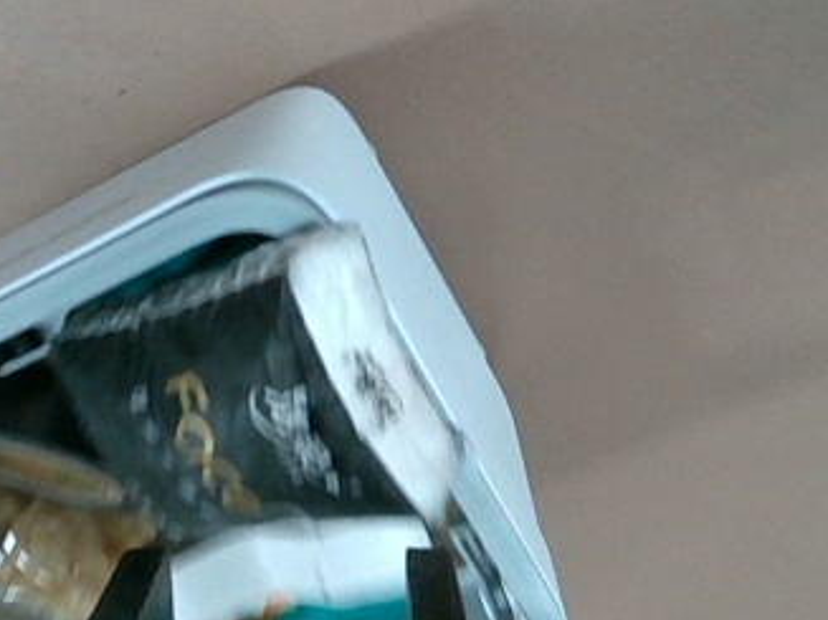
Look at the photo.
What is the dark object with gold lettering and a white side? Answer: It is a black and white package with gold and white printing on it.
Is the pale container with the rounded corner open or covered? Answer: It is open at the top, with items visible inside.
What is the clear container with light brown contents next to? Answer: It is next to the black package, at its lower left in the view.
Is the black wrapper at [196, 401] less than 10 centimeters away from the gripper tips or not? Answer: yes
